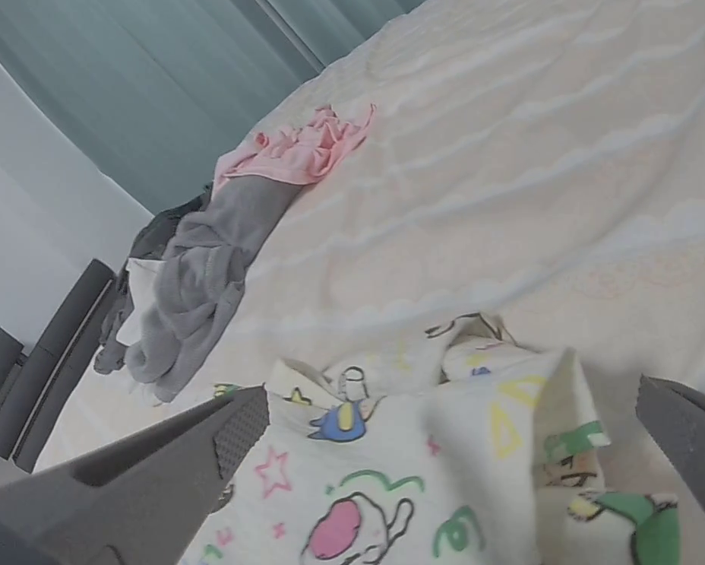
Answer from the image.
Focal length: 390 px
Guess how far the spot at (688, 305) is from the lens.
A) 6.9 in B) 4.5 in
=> B
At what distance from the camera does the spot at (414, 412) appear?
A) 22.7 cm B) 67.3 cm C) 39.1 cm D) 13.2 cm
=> D
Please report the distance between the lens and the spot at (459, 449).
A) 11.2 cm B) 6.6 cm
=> A
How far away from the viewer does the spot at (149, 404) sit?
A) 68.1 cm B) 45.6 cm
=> B
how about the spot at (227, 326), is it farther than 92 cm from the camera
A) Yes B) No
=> B
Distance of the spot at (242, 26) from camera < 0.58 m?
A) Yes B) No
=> B
